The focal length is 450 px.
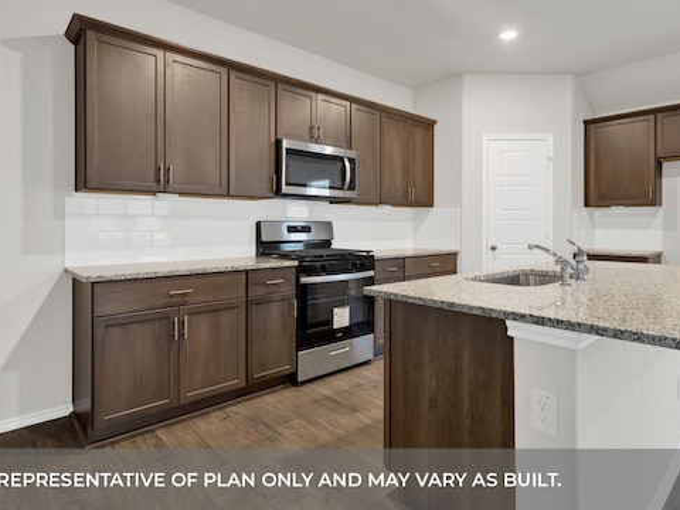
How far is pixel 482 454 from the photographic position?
1502mm

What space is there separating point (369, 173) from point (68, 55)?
235 centimetres

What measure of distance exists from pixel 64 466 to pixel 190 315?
905mm

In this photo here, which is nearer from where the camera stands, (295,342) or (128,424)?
(128,424)

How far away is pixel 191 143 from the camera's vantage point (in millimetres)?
2930

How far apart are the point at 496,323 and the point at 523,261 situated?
324 centimetres

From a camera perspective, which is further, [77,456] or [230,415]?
[230,415]

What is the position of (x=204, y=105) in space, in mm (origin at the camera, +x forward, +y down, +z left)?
(2974, -970, 873)

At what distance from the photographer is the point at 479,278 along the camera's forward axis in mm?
2142

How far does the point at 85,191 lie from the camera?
8.96ft

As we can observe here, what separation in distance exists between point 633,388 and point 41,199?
305 centimetres

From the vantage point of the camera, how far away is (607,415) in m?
1.35

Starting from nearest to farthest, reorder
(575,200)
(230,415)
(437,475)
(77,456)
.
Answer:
(437,475)
(77,456)
(230,415)
(575,200)

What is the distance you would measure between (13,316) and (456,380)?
244cm

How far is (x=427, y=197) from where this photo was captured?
4.68 m

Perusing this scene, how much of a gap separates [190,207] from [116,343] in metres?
1.17

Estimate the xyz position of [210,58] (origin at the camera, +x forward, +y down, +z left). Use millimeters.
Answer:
(2975, -1274, 837)

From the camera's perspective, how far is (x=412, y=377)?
1.76 metres

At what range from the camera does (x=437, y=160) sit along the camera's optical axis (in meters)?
4.74

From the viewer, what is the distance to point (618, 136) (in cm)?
443

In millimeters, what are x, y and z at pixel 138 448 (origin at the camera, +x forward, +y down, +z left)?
(2366, 992, 1031)

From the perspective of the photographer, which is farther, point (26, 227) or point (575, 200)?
point (575, 200)

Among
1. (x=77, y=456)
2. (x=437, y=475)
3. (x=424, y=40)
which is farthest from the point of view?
(x=424, y=40)
